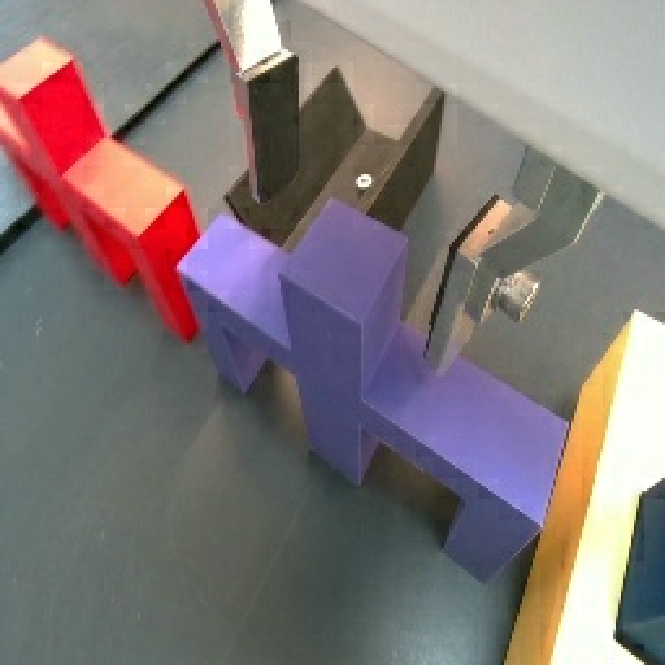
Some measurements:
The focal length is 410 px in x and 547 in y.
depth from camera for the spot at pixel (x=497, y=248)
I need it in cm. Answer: 10.3 cm
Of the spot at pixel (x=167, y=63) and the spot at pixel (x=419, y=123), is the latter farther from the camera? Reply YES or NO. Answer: NO
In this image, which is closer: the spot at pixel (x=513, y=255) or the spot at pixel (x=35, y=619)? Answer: the spot at pixel (x=513, y=255)
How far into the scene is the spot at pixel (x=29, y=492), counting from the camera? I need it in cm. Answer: 20.7 cm
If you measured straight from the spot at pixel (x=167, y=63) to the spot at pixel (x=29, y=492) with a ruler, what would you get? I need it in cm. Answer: 27.9 cm
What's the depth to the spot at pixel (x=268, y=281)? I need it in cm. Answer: 16.9 cm
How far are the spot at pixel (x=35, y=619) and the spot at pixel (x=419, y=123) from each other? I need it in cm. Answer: 27.1 cm
